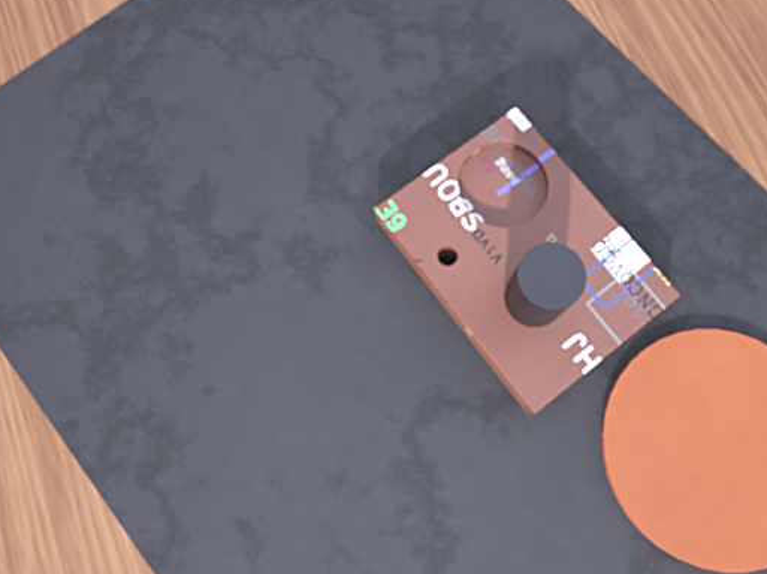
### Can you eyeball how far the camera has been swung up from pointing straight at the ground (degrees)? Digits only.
12

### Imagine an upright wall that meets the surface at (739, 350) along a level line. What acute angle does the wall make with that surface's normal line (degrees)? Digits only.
0

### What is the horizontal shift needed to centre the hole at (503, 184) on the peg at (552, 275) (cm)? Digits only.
4.9

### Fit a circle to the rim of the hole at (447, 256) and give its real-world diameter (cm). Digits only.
0.8

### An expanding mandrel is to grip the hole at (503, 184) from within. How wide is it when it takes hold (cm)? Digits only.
3.8

